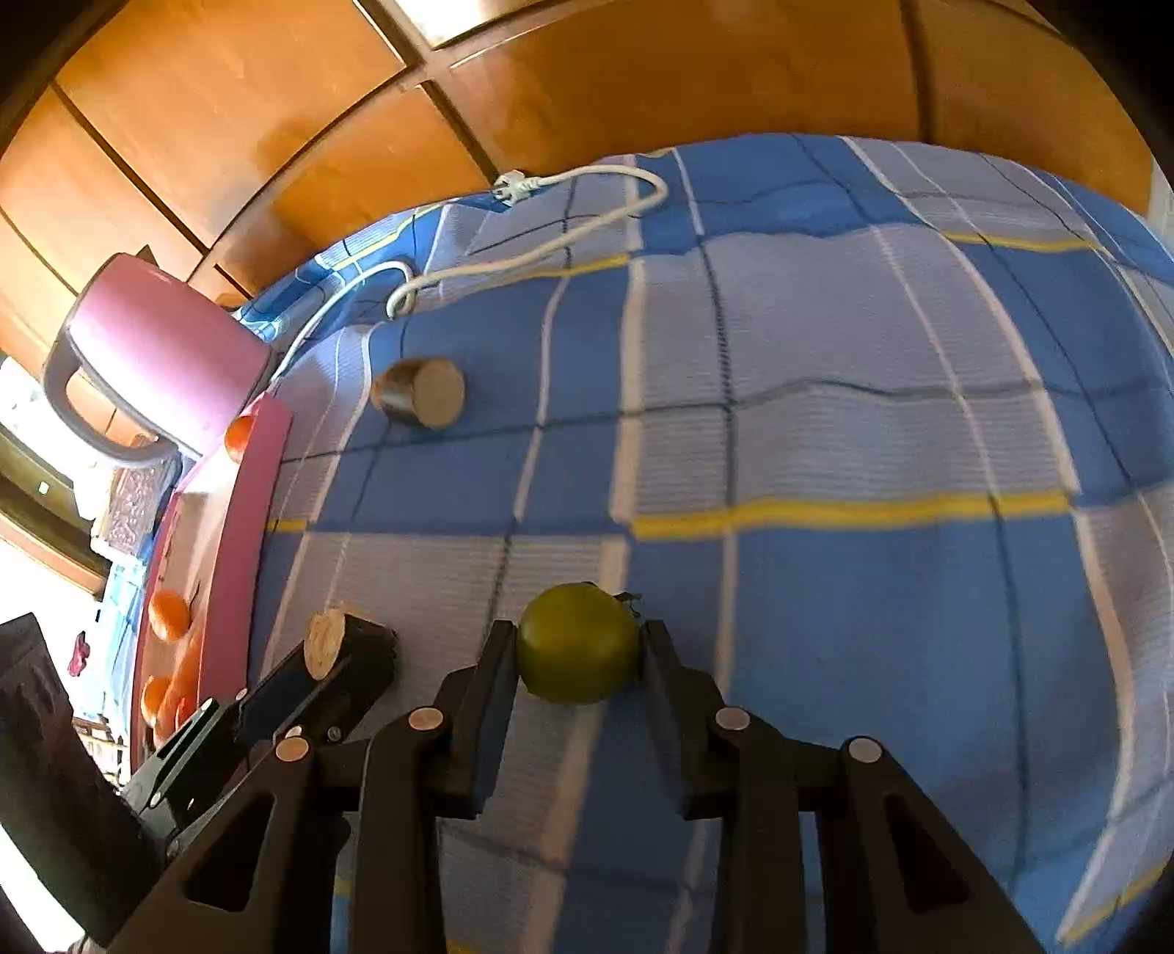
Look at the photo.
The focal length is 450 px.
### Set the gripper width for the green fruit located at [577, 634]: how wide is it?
about 1.2in

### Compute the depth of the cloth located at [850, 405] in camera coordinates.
about 5.1in

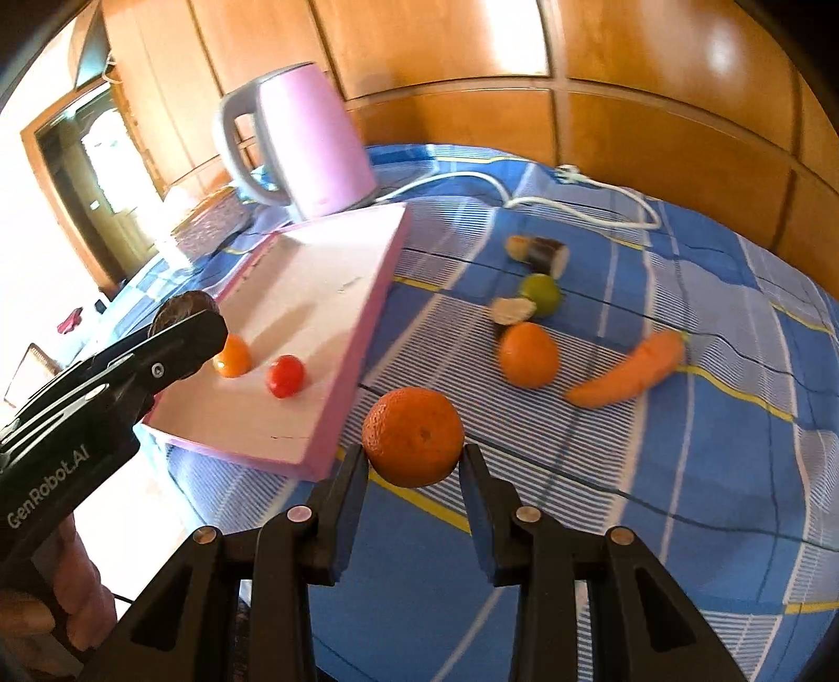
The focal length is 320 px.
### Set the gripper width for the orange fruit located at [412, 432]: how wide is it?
about 1.4in

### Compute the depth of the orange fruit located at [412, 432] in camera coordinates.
about 4.3in

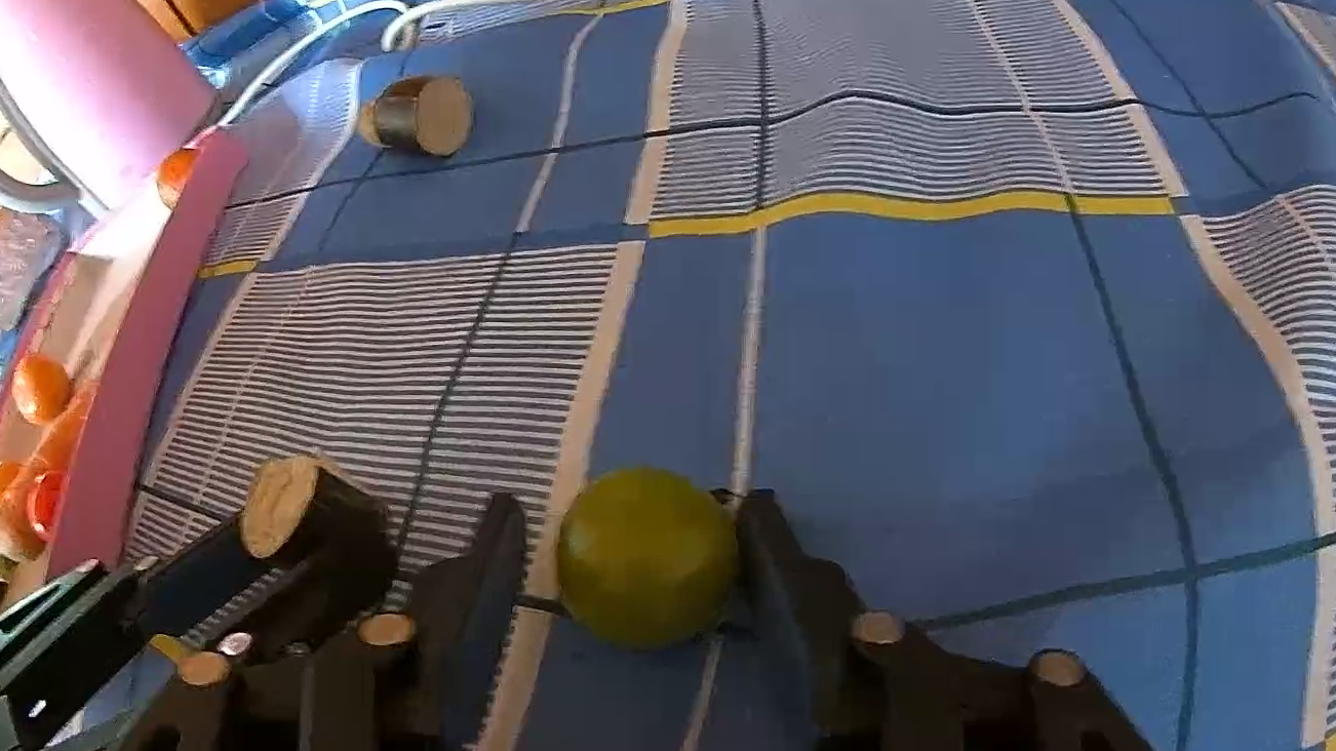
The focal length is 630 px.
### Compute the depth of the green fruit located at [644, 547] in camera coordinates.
about 3.9in

